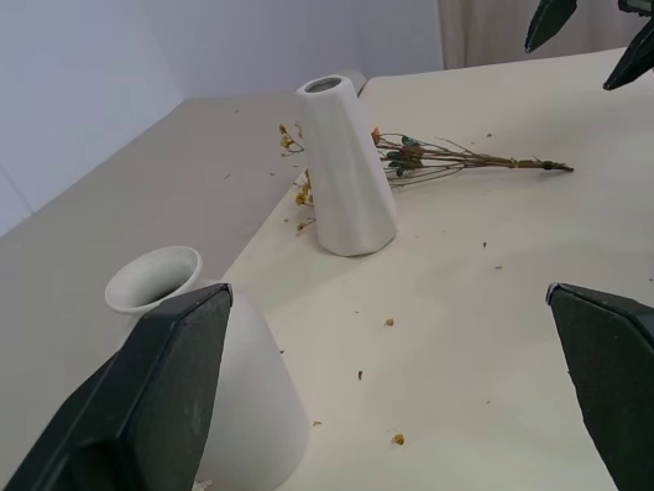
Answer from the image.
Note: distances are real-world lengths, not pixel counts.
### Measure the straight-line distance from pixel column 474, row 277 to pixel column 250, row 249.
232 mm

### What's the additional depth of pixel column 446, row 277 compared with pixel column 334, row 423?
82 mm

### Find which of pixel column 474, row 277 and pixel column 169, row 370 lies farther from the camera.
pixel column 474, row 277

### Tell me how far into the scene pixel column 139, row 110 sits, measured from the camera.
888 mm

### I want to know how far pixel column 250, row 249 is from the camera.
509 mm

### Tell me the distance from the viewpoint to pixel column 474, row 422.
285 mm

